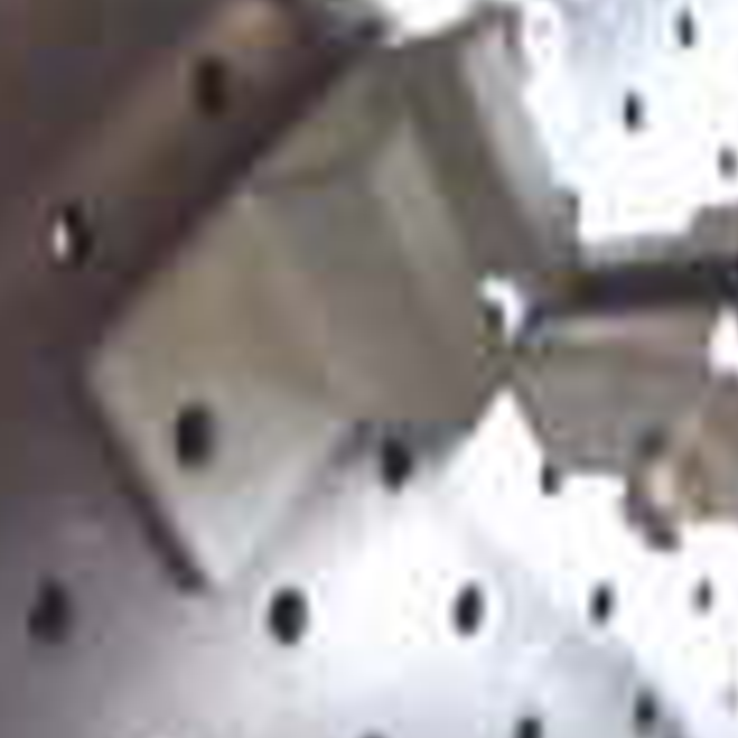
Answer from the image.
Q: Is the camera closer to the surface at (471, 443) than to the grey fixture block near (312, 284)? Yes or no?
A: No
Q: Distance of the surface at (238, 303) from the lens? Reply in plain English.
A: The range from the camera to the surface at (238, 303) is 12.3 centimetres.
Q: Now determine: the surface at (695, 144) or the surface at (228, 322), which is farther from the camera? Reply in plain English.
A: Of the surface at (695, 144) and the surface at (228, 322), the more remote from the camera is the surface at (695, 144).
Q: Depth of the surface at (42, 499) from the viewer? Reply in plain English.
A: Along the camera's viewing axis, the surface at (42, 499) is 11.2 centimetres out.
